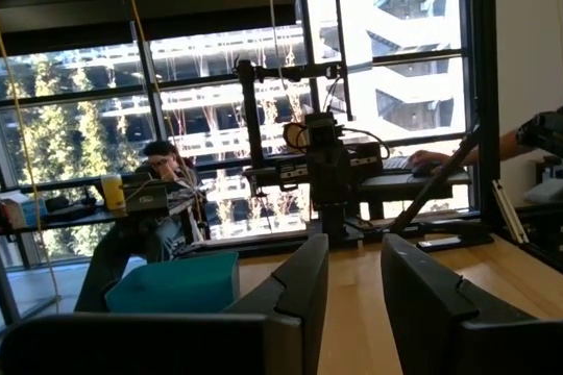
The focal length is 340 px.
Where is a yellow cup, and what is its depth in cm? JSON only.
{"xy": [111, 181], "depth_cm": 210.4}
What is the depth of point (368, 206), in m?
1.152
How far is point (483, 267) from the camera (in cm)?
60.3
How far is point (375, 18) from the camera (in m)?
3.284
